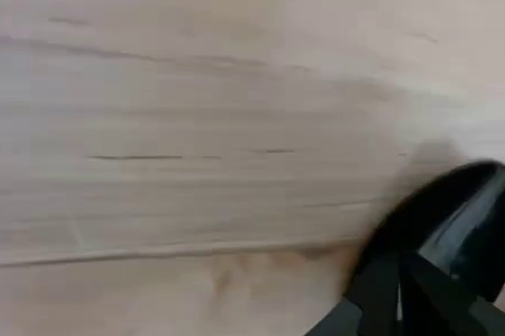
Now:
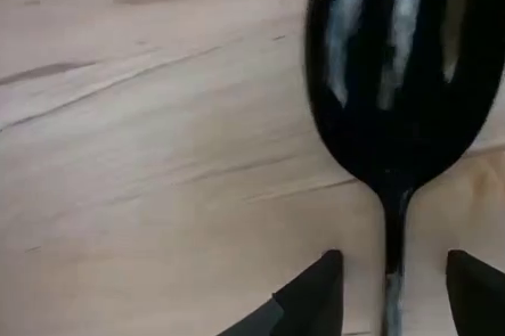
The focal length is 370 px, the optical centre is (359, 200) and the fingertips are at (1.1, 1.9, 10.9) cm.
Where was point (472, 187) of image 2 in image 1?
[214, 283]
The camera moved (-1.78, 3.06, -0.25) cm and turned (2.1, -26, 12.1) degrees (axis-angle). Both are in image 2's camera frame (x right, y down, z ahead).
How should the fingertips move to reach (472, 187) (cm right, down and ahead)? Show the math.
Match in image 1: (214, 283)
Lens distortion: small
Without the rotation = (214, 283) rotated by (-2.1, 26, -12.1) degrees = (408, 302)
Disparity in y = 302 - 187 = 115 px
Pixels from centre = 302 - 200 = 102 px
Depth = (focal length * move down - pixels from centre * move ahead) / disparity = (370 * 3.06 - 102 * (-0.25)) / 115 = (1132.2 - (-25.5)) / 115 = 1157.7 / 115 = 10.1 cm
Right of the camera = (x - centre x) * depth / focal length = (472 - 359) * 10.1 / 370 = 3.1 cm
Down from the camera = (y - centre y) * depth / focal length = (187 - 200) * 10.1 / 370 = -0.4 cm
Offset = (right, down, depth) - fingertips = (3.1, -0.4, 10.1) - (1.1, 1.9, 10.9) = (2.0, -2.3, -0.8) cm
Would closing now pinch that exact spot? no
